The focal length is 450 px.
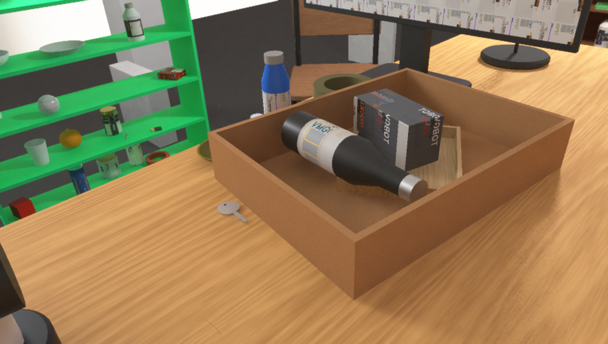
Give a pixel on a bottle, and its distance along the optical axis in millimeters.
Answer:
(348, 156), 548 millimeters

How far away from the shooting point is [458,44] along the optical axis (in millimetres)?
1186

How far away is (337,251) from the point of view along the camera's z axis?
44.2 centimetres

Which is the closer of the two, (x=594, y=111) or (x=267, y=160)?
(x=267, y=160)

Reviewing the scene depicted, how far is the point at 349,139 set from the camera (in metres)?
0.56

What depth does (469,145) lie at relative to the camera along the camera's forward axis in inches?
27.86

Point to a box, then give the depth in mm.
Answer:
(399, 127), 621 mm

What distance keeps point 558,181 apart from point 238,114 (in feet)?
8.04

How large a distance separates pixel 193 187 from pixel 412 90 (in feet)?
1.41

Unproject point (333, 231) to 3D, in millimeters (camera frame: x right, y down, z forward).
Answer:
(29, 57, 434)

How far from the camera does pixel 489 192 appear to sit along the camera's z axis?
0.54 meters

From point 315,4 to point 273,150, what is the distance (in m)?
0.50

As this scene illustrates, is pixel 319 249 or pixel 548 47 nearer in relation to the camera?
pixel 319 249

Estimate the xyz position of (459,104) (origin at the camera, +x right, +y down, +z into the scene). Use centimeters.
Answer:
(25.7, -11.0, 74.1)

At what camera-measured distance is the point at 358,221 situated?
1.815ft

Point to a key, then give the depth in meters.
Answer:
[231,210], 0.583 meters

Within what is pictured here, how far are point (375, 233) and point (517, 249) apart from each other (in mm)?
191

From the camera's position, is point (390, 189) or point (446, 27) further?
point (446, 27)

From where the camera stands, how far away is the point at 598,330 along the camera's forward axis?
40.7cm

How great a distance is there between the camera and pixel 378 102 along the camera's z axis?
2.217ft

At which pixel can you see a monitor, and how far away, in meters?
(469, 19), 0.790 meters
